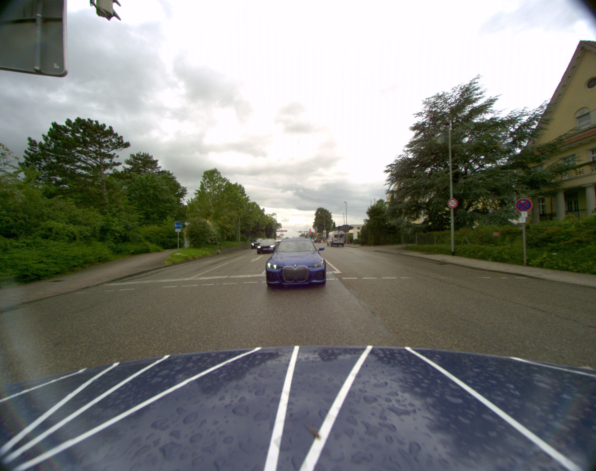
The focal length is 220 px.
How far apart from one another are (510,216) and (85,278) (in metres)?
24.9

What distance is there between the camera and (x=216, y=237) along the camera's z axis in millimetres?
24180

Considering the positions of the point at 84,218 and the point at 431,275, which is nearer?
the point at 431,275

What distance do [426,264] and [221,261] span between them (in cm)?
1343

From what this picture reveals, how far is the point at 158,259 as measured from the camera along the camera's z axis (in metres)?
17.4

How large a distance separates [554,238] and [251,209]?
125ft

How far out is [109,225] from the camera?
16.1 m

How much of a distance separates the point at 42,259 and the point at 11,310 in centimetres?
570

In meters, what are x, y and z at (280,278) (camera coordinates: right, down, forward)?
(-0.48, 1.20, 5.98)

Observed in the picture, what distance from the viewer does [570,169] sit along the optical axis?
16.8m

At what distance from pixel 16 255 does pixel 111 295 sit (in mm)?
5479

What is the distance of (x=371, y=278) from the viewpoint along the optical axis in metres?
8.21

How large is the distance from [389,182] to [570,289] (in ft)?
59.4

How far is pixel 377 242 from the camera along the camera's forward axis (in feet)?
99.3

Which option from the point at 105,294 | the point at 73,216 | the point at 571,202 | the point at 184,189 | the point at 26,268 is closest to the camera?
the point at 105,294

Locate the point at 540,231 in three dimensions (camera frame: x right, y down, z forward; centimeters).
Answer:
(1143, -20, 1022)

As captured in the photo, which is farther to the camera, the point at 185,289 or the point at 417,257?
the point at 417,257

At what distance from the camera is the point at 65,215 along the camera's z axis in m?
13.2

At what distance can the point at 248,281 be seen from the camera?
823 cm

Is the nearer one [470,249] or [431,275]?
[431,275]

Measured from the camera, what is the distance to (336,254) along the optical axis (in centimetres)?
1874

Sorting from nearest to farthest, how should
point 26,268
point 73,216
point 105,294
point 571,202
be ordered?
point 105,294 → point 26,268 → point 73,216 → point 571,202

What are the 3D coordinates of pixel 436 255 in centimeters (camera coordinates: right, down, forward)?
(1018, 145, 1589)
